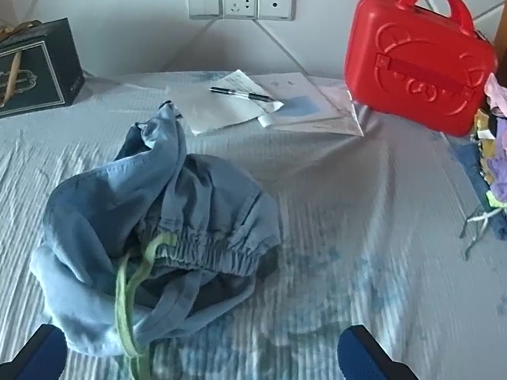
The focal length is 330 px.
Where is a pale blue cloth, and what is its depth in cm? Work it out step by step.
Pixel: (107, 212)
Edges: (90, 170), (210, 322)
Apparent size = √((210 - 90)² + (322 - 170)²) = 194 px
True size ≈ 20.1 cm
Distance = focal length · true size / apparent size = 330 · 20.1 / 194 = 34.2 cm
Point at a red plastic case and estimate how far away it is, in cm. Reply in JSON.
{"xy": [419, 65], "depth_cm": 40.5}
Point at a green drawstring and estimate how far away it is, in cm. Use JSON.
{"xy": [125, 289], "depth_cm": 30.6}
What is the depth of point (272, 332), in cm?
34.0
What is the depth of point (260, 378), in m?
0.312
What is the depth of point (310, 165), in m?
0.480
